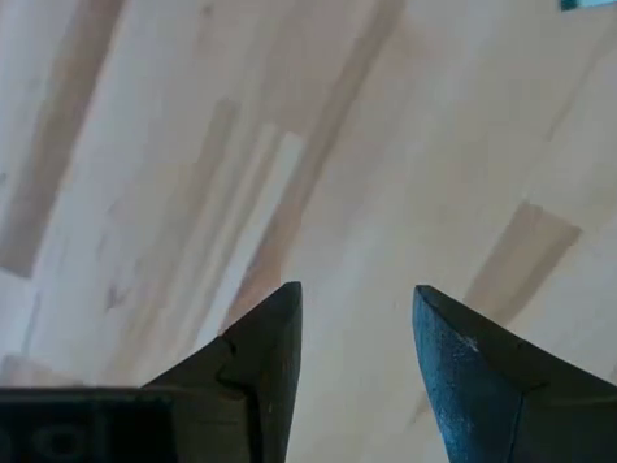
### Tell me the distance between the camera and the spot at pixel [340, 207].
Roughly 18.2 cm.

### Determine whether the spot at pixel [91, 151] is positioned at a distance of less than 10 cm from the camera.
No.

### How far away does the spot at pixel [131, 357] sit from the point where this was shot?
Roughly 20.3 cm.

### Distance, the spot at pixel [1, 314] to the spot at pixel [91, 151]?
Roughly 9.1 cm.

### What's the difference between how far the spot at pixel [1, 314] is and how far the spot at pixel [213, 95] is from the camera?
Roughly 2.7 cm.

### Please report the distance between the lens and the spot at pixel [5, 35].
Roughly 17.3 cm.

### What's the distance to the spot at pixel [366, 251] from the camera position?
Roughly 18.6 cm.

